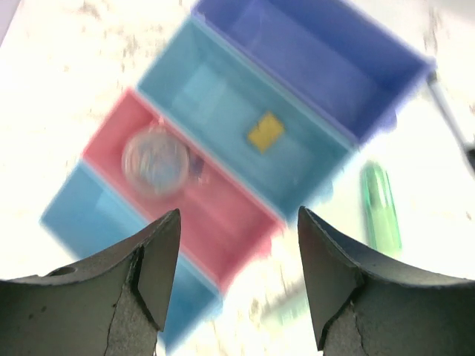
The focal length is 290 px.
Distance from the claw tips to the blue bin at (335,59) is estimated at 20.0 cm.
Distance from the claw tips to the pink bin at (228,228) is estimated at 15.1 cm.
